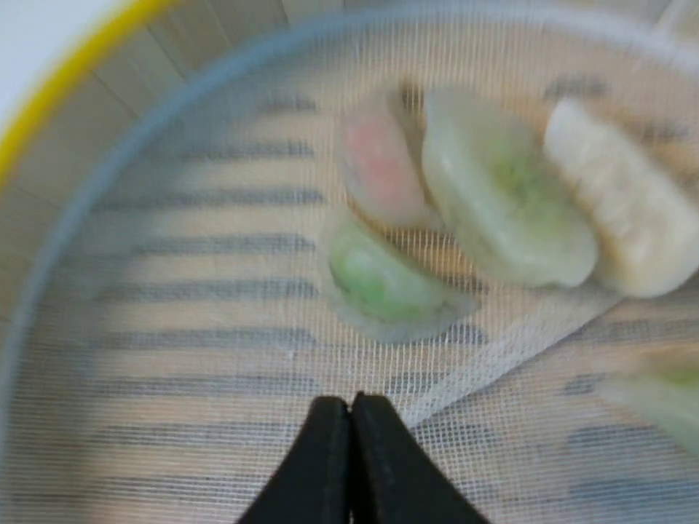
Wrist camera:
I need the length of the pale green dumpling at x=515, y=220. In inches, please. 2.3 in.
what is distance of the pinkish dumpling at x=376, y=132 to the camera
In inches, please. 6.9 in.
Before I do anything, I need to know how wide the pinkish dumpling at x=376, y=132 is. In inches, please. 0.8 in.
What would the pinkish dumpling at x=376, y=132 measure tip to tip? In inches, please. 1.4 in.
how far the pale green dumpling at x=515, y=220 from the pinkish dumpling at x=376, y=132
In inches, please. 1.7 in.
